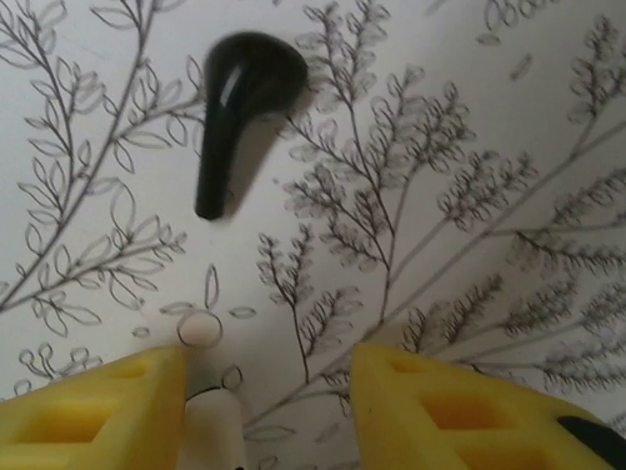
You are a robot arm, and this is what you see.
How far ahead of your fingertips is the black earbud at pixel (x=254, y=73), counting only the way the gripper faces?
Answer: 0.005 m
